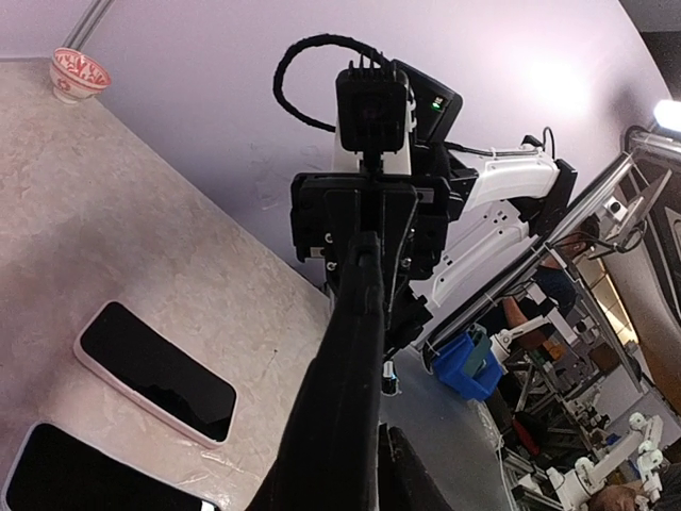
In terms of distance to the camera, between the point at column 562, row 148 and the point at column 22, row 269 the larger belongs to the point at column 562, row 148.
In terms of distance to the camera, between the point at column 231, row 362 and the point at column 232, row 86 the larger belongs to the point at column 232, row 86.
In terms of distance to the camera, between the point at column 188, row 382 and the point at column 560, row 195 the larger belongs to the point at column 560, row 195.
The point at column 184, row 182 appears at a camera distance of 59cm.
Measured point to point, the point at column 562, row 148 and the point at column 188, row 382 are 79cm apart.
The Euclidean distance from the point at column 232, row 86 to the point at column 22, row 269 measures 50cm.
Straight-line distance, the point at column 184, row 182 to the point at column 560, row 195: 59cm.
